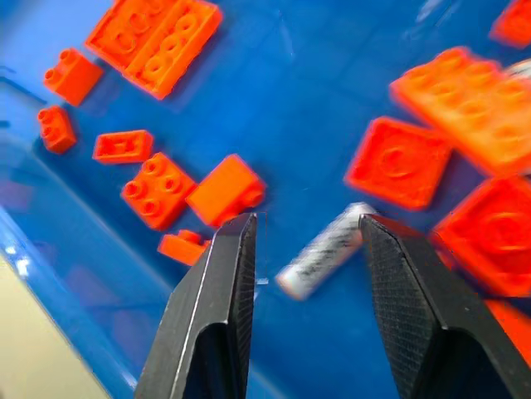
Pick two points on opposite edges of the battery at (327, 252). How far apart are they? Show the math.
Actual span ≈ 5.1 cm
Edges: (285, 292), (373, 209)
Apparent span = √((373 - 285)² + (292 - 209)²) = 121 px
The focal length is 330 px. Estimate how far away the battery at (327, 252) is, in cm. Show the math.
Distance = focal length · actual span / apparent span = 330 · 5.1 / 121 = 13.9 cm
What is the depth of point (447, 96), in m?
0.12
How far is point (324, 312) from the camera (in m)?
0.13
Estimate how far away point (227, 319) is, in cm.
6.1
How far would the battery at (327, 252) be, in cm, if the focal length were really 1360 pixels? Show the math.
Distance = focal length · actual span / apparent span = 1360 · 5.1 / 121 = 57.3 cm
